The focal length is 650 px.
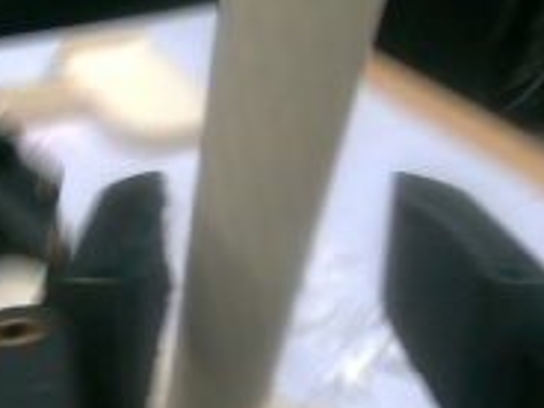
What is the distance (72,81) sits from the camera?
504 mm

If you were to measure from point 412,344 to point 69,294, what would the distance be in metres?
0.049

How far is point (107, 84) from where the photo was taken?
1.732ft

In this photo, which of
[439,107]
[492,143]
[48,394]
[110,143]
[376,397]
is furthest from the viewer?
[439,107]

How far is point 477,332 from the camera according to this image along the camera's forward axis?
0.077 m

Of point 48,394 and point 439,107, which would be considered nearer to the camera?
point 48,394

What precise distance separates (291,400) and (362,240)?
0.139 meters

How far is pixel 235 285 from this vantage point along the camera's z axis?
0.280 ft

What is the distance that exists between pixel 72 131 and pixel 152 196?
396 mm

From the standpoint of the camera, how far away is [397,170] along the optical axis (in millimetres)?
495

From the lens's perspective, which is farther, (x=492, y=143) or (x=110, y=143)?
(x=492, y=143)

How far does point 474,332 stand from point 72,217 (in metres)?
0.347

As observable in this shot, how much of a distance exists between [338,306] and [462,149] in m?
0.233

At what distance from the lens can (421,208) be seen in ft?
0.297

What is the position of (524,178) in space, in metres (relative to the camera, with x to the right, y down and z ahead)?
(0.202, -0.020, 0.530)

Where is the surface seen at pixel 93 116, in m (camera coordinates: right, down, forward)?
(-0.137, -0.067, 0.485)

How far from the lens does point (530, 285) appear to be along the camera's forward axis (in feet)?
0.241

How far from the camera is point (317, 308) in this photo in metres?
0.361

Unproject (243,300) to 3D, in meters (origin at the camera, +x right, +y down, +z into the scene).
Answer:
(-0.004, 0.013, 0.086)

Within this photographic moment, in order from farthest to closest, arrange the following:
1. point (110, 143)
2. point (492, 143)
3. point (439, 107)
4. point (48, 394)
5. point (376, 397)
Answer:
point (439, 107) → point (492, 143) → point (110, 143) → point (376, 397) → point (48, 394)

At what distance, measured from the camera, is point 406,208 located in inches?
3.71

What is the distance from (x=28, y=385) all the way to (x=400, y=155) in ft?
1.560

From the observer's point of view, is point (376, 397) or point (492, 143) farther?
point (492, 143)
